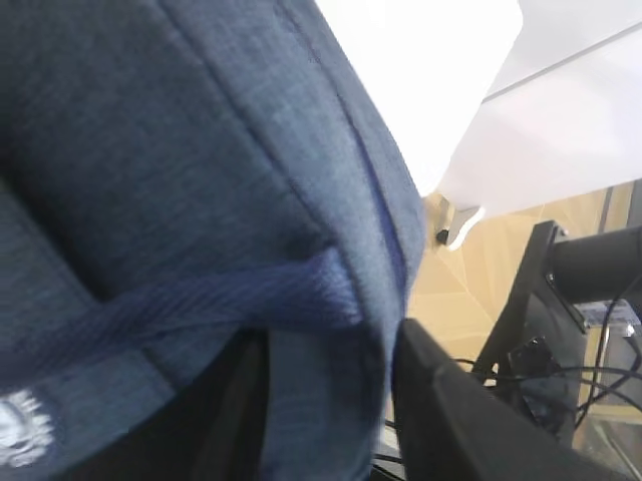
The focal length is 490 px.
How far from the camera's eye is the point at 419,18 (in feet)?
1.66

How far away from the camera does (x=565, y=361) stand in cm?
52.9

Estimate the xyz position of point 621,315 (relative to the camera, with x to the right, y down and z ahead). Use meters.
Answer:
(0.312, 0.095, 0.518)

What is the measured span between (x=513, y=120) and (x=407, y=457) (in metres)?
1.18

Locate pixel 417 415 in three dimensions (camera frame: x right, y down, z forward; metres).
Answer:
(0.018, 0.037, 0.095)

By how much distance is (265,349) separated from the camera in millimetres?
112

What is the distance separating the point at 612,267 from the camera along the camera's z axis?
0.48 meters

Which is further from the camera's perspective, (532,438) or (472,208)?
(472,208)

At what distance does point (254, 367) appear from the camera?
0.10 meters

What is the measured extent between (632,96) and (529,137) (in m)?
0.24

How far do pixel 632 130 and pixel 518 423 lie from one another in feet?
3.89

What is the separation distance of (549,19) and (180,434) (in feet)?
3.36

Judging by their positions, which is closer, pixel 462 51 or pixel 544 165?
pixel 462 51

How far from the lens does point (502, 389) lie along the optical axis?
0.49m

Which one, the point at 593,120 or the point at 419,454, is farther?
the point at 593,120

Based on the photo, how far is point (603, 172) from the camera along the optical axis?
1.18 m

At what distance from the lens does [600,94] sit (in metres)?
1.01
